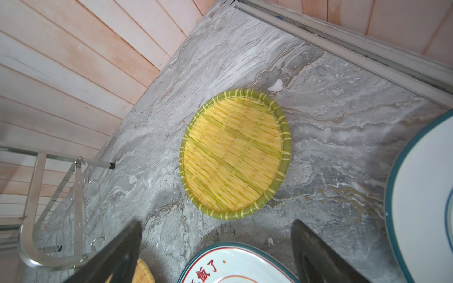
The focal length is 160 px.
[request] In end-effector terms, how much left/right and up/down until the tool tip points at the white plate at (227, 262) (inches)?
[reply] Right 0.6 inches / down 4.8 inches
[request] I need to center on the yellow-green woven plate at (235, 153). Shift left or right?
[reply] Right
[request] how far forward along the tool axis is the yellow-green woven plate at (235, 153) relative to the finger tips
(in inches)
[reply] Approximately 5.4 inches
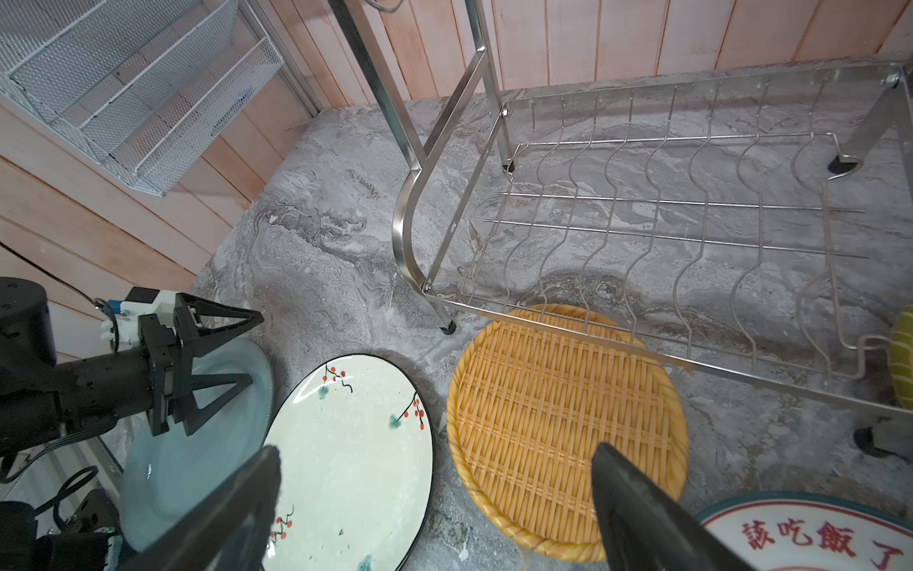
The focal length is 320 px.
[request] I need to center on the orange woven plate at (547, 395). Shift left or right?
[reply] Right
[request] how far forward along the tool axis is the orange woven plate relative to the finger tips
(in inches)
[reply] Approximately 5.5 inches
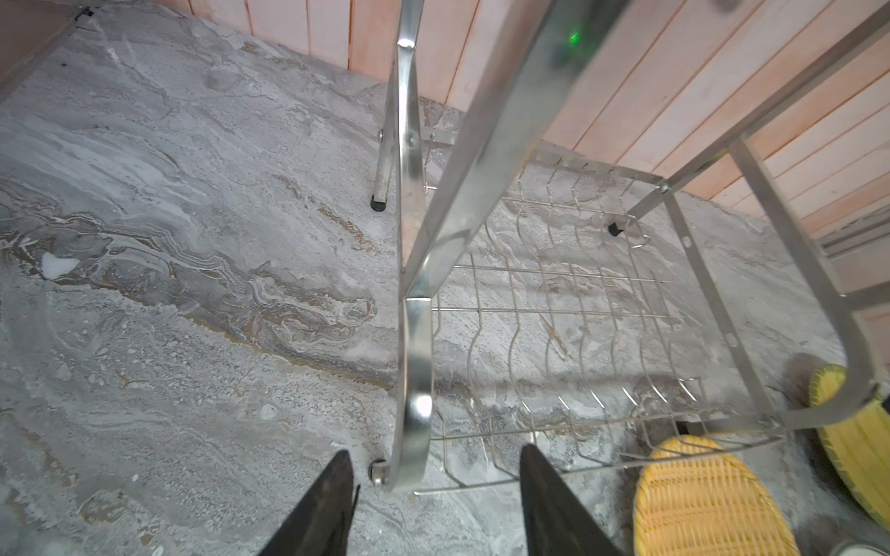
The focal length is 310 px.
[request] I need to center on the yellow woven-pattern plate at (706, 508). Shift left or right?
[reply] Right
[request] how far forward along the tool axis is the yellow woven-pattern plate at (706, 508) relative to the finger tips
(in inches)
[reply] Approximately 4.1 inches
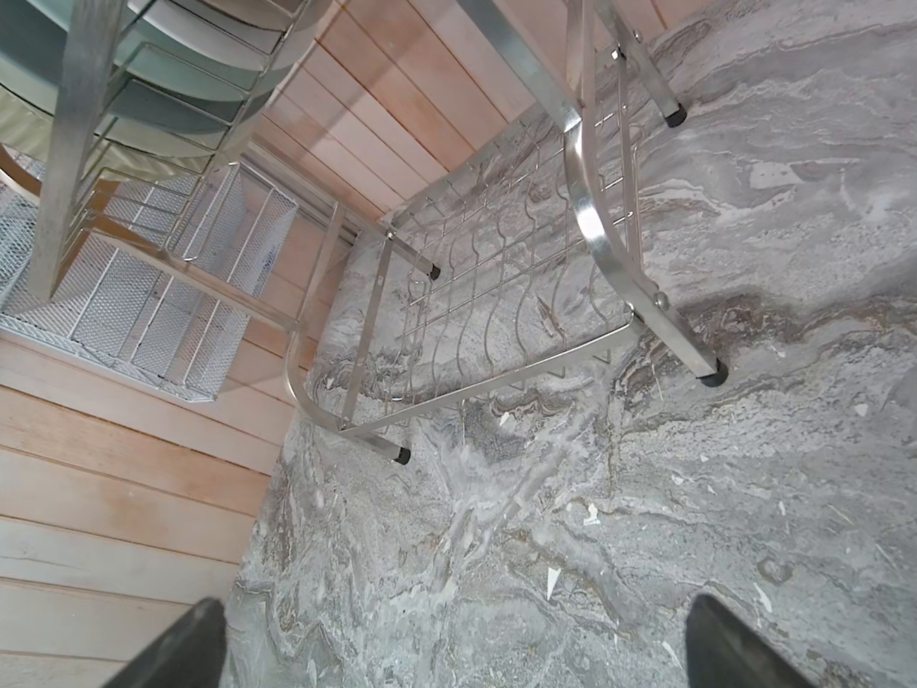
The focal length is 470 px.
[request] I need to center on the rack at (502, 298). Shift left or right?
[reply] Right
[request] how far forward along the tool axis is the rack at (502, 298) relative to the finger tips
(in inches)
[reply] Approximately 15.4 inches
